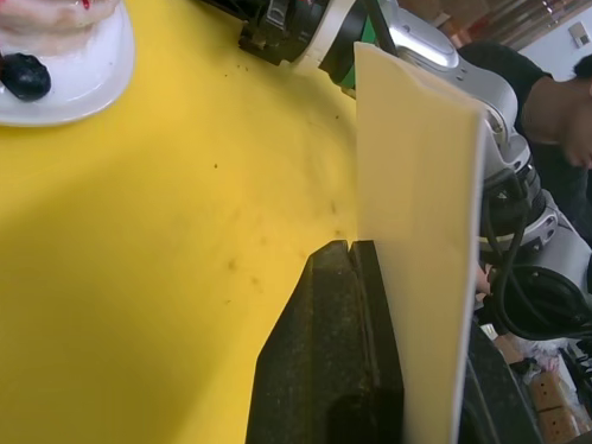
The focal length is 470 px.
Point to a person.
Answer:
(590, 100)

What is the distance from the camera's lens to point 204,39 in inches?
9.94

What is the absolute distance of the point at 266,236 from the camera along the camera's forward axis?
222mm

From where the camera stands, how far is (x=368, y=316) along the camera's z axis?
6.5 cm

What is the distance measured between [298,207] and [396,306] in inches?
7.60

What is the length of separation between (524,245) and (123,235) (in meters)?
0.269

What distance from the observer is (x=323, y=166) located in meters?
0.297

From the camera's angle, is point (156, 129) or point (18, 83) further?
point (156, 129)

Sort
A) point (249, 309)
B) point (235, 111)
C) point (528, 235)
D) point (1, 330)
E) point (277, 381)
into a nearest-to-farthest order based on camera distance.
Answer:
point (277, 381) < point (1, 330) < point (249, 309) < point (235, 111) < point (528, 235)

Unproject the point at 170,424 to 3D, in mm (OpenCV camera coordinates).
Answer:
(-37, 60, 142)

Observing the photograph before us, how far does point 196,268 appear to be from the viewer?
0.592 feet

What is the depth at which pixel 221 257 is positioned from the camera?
0.194 meters

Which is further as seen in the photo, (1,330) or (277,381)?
(1,330)

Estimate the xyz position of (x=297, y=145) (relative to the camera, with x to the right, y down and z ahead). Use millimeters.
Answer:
(1, -46, 283)

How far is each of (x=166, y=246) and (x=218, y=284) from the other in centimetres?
2.6

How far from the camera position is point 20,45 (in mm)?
139

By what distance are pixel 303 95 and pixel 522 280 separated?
0.198 m

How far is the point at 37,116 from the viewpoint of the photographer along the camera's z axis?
0.145 m
